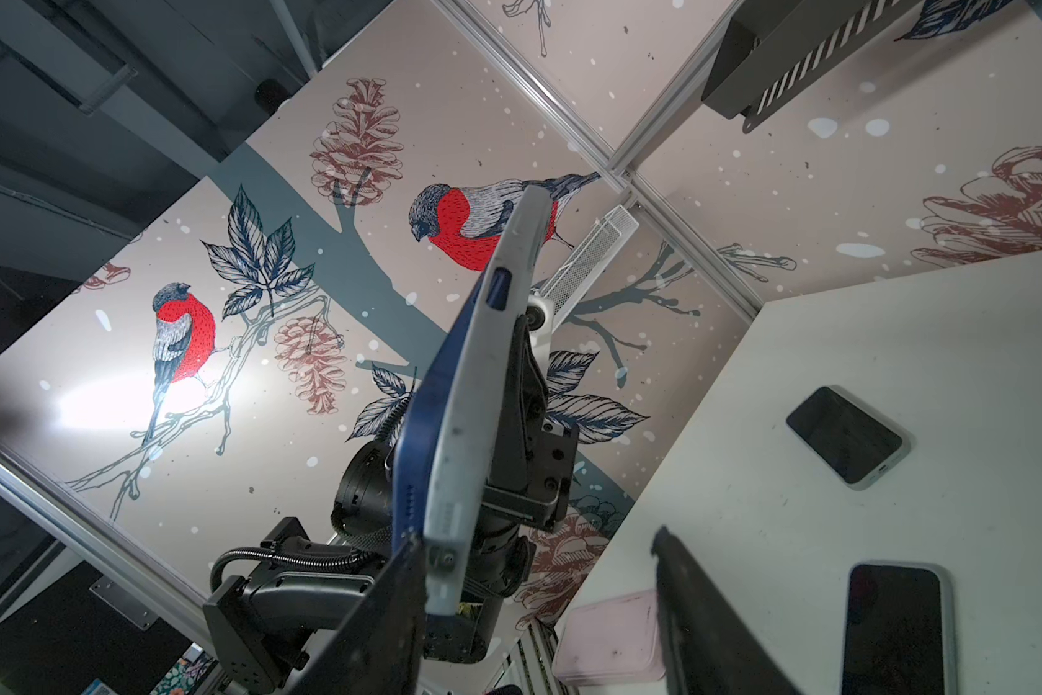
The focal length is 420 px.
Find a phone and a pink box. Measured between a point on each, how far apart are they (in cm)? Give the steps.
Phone: at (861, 448), depth ≈ 46.8 cm
Pink box: at (608, 652), depth ≈ 54.0 cm
Gap across the image ≈ 38.0 cm
Depth gap = 54.0 - 46.8 = 7.2 cm
Total distance = sqrt(gap across the image^2 + depth gap^2) = sqrt(38.0^2 + 7.2^2) = 38.7 cm
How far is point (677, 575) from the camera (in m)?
0.081
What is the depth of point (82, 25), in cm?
210.5
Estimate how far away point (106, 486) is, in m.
0.658
